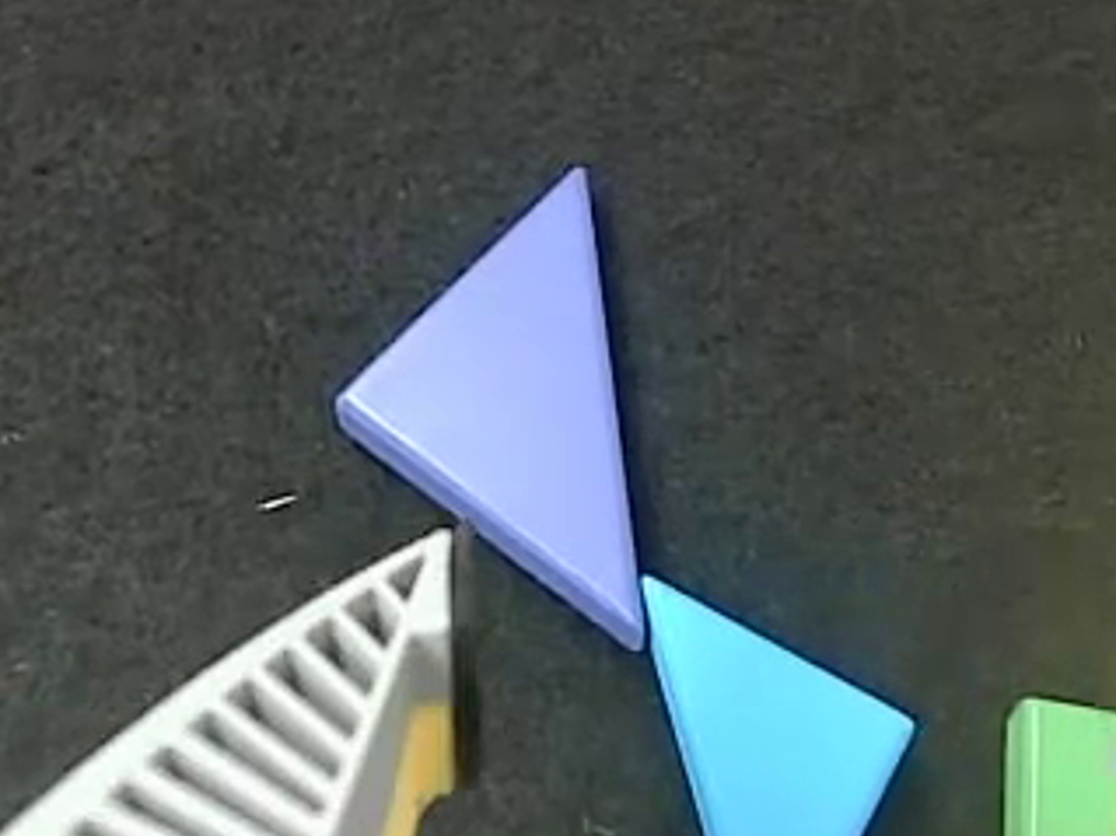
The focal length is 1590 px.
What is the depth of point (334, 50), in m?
0.233
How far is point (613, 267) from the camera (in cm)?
21.3
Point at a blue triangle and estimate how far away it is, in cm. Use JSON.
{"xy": [774, 778], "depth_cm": 17.2}
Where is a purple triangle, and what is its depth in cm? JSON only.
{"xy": [512, 404], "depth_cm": 19.6}
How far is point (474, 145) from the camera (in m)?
0.224
